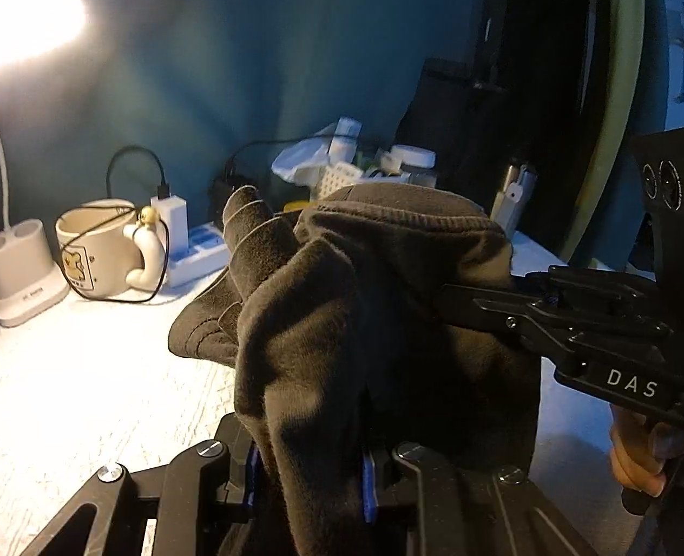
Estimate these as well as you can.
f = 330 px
Q1. Any idea how far pixel <90, 408> is from pixel <81, 290>?
(A) 8 centimetres
(B) 16 centimetres
(C) 2 centimetres
(D) 4 centimetres
A1. (B) 16 centimetres

Q2. Could you estimate how far pixel <415, 60> is from the camera?
(A) 19 centimetres
(B) 148 centimetres
(C) 37 centimetres
(D) 74 centimetres
A2. (C) 37 centimetres

Q3. Pixel <218, 252> vs pixel <90, 408>: how much deeper into the scene is the first?
(A) 9 centimetres
(B) 74 centimetres
(C) 18 centimetres
(D) 37 centimetres
A3. (C) 18 centimetres

Q4. Report the depth value at pixel <81, 290>.
(A) 48 centimetres
(B) 28 centimetres
(C) 81 centimetres
(D) 17 centimetres
A4. (B) 28 centimetres

